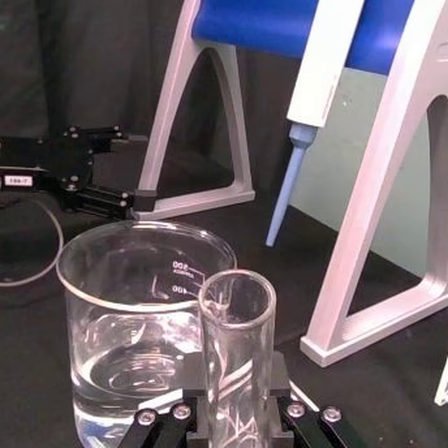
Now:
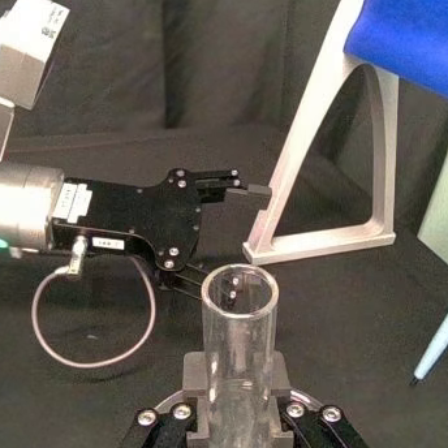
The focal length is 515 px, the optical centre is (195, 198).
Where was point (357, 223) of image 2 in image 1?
[223, 186]
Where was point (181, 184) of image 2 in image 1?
[74, 136]
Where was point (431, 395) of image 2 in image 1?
[288, 284]
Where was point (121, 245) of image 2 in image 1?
[30, 181]
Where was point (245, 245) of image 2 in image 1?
hidden
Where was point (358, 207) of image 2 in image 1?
[224, 180]
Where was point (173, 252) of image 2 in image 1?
[74, 178]
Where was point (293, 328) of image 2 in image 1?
hidden
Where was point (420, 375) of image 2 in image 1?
[268, 243]
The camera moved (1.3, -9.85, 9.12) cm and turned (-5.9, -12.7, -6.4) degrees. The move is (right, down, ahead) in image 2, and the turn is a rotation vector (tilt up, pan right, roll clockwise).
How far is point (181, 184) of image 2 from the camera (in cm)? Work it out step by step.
In image 1: (74, 136)
Lens distortion: small
With the camera's turn undone = (74, 136) rotated by (5.9, 12.7, 6.4) degrees = (200, 77)
Parallax in y = 77 - 184 = -107 px
Pixels from centre = 77 - 198 = -121 px
Depth = (focal length × move down - pixels from centre × move ahead) / parallax = (515 × (-9.85) - (-121) × 9.12) / (-107) = (-5072.75 - (-1103.52)) / (-107) = -3969.23 / (-107) = 37.1 cm
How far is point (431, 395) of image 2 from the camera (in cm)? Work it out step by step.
In image 1: (288, 284)
Lens distortion: small
With the camera's turn undone = (288, 284) rotated by (5.9, 12.7, 6.4) degrees = (403, 251)
Parallax in y = 251 - 395 = -144 px
Pixels from centre = 251 - 198 = 53 px
Depth = (focal length × move down - pixels from centre × move ahead) / parallax = (515 × (-9.85) - 53 × 9.12) / (-144) = (-5072.75 - 483.36) / (-144) = -5556.11 / (-144) = 38.6 cm
